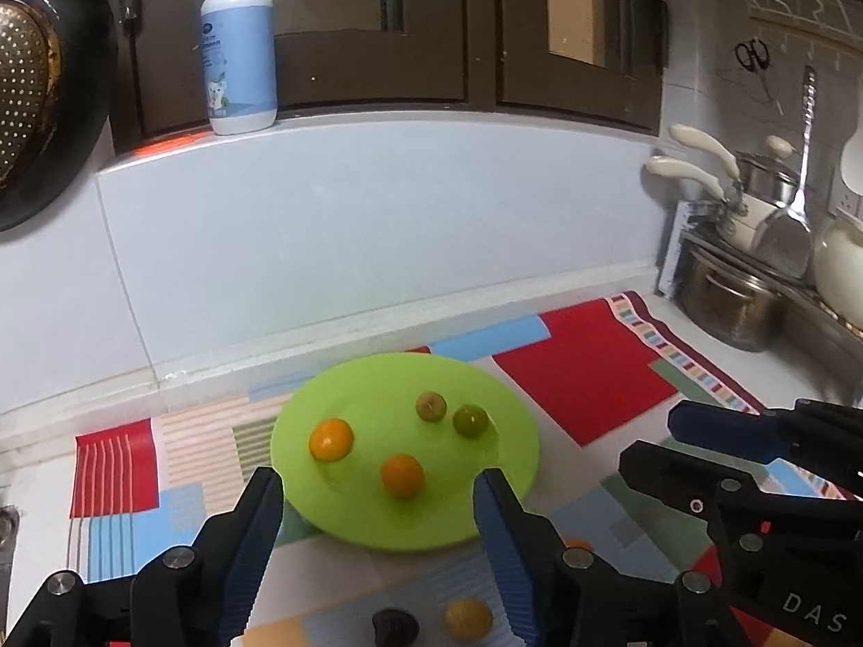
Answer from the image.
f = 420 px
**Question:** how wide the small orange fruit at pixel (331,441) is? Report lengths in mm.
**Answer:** 35 millimetres.

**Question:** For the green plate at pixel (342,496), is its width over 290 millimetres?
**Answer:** No.

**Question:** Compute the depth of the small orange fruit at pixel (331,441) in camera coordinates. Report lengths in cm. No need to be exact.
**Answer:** 33 centimetres.

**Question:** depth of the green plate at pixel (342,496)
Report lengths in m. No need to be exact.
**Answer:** 0.30 metres.

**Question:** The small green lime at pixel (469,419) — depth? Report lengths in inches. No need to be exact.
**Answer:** 14 inches.

